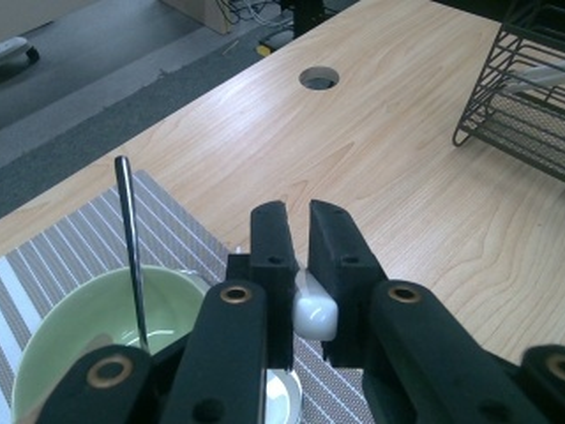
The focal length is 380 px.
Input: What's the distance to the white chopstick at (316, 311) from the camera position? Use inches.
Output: Estimated at 3.1 inches.
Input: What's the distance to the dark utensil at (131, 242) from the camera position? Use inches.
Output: Estimated at 9.6 inches.
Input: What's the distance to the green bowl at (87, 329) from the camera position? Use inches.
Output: Estimated at 9.8 inches.
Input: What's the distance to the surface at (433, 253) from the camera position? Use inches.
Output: Estimated at 12.8 inches.
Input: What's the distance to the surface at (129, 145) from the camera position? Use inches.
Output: Estimated at 16.5 inches.
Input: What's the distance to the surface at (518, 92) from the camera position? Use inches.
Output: Estimated at 15.5 inches.
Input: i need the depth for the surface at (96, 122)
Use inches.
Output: I'd say 53.6 inches.
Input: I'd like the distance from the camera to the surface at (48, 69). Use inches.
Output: About 62.4 inches from the camera.
